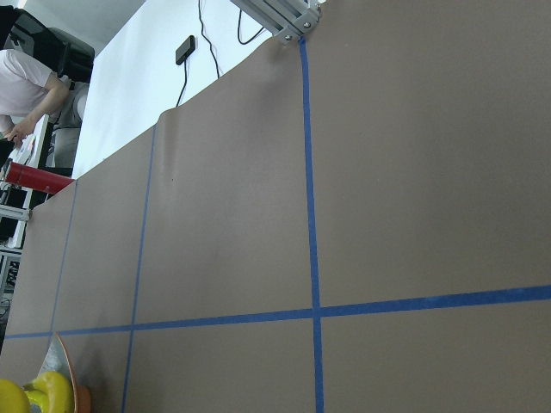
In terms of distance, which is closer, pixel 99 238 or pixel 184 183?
pixel 184 183

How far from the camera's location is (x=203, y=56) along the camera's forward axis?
3.152 feet

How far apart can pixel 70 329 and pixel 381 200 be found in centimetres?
76.7

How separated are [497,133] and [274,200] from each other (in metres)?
0.26

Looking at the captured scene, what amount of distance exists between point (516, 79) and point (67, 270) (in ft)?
3.20

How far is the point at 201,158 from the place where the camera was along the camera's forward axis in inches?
25.72

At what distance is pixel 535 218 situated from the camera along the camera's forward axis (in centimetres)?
29.9

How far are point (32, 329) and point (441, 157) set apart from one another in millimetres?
1088

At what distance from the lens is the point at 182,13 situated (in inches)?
43.94

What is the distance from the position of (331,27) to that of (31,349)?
102.7 centimetres

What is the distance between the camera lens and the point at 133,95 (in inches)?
47.62

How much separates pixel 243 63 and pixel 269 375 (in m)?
0.46

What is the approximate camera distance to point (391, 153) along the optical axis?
15.84 inches

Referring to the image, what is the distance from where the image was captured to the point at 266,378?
0.44 m

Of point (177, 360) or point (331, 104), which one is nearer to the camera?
point (331, 104)

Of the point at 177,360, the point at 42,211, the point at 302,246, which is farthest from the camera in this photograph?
the point at 42,211

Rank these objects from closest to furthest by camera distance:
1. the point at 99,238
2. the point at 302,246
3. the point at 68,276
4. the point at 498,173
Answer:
the point at 498,173 → the point at 302,246 → the point at 99,238 → the point at 68,276

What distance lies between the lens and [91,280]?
84.0cm

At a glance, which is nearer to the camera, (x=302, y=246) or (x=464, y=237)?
(x=464, y=237)

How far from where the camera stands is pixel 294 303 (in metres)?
0.44

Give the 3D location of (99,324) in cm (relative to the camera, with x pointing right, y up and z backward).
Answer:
(-33.9, -23.1, -76.3)

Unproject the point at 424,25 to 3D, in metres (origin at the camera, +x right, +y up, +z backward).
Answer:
(0.154, 0.187, -0.411)

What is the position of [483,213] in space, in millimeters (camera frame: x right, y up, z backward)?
(171, -7, -326)
